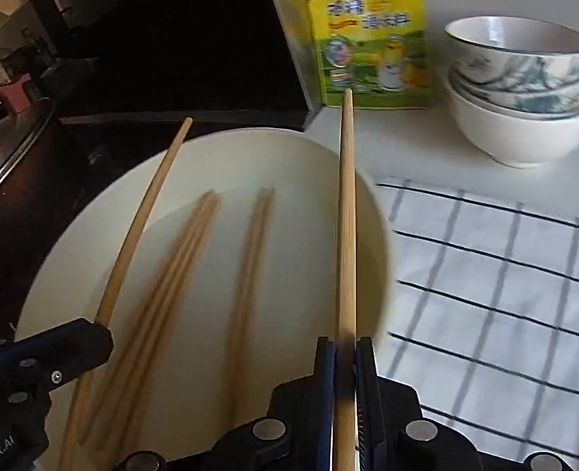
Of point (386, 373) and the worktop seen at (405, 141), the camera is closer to point (386, 373).
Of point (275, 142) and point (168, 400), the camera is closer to point (168, 400).
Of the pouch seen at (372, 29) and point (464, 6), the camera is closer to point (464, 6).
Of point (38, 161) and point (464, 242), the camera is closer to point (464, 242).
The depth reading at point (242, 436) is 7.4 cm.
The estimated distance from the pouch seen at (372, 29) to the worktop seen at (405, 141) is 12.6 cm.
